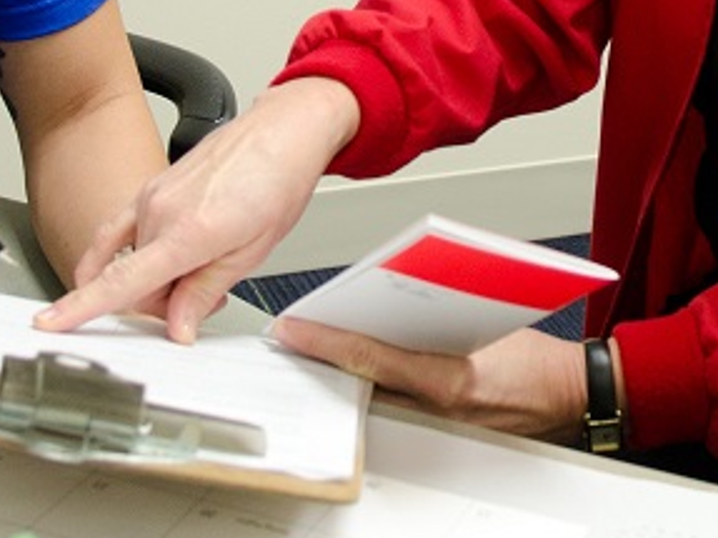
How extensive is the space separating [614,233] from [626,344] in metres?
0.31

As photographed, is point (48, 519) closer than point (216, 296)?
Yes

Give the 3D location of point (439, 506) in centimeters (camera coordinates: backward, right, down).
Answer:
(-71, 4, 11)

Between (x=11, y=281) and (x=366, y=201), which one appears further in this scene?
(x=366, y=201)

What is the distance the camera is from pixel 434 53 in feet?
3.40

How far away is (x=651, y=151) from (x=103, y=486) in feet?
1.87

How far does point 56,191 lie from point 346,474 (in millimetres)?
535

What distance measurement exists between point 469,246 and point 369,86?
0.36m

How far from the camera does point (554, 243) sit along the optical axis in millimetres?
2675

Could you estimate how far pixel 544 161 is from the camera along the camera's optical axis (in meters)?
2.58

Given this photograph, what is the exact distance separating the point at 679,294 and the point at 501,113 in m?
0.19

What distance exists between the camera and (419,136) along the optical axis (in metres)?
1.03

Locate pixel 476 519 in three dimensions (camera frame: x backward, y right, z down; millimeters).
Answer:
(-701, 51, 110)

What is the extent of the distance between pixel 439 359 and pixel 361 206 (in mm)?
1703

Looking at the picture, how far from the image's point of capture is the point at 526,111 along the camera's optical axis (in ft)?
3.79

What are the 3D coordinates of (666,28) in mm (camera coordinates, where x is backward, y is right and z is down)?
(-1053, 201, -158)

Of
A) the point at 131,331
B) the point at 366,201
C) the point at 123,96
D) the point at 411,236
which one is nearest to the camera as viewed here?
the point at 411,236

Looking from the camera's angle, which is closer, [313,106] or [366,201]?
[313,106]

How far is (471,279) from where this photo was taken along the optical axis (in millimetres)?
687

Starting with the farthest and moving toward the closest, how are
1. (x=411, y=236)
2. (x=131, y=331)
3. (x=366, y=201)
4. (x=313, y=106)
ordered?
1. (x=366, y=201)
2. (x=313, y=106)
3. (x=131, y=331)
4. (x=411, y=236)

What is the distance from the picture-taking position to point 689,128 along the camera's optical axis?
1.11m

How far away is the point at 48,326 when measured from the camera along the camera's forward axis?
76 centimetres

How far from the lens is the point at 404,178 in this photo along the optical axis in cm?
249
